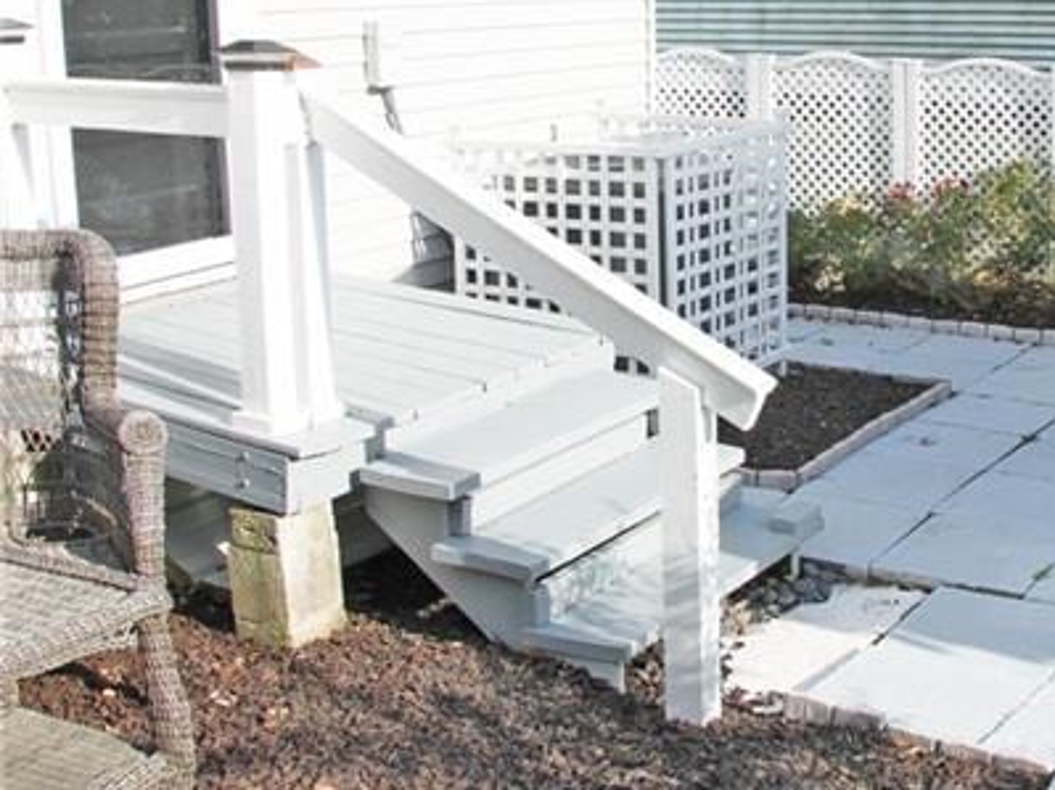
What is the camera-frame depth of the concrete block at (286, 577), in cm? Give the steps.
Opposite edges: (286, 514), (286, 651)
Physical size across the view ≈ 33.9 cm
Size in pixels = 651 − 514 = 137 px
Focal length ≈ 1630 px
Distance = focal length × physical size ÷ size in pixels = 1630 × 33.9 ÷ 137 = 403.3 cm
